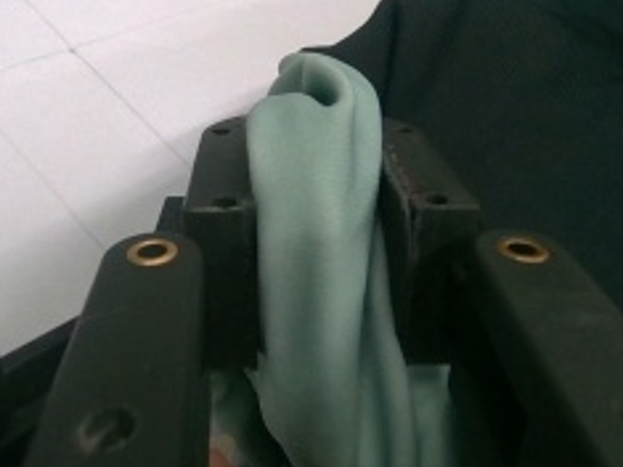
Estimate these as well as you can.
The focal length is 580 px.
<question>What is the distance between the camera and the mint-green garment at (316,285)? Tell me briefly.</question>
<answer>Roughly 3.3 in.</answer>
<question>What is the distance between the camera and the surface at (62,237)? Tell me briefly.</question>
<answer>Roughly 4.6 in.</answer>
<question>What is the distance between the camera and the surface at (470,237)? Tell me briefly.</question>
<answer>Roughly 3.3 in.</answer>
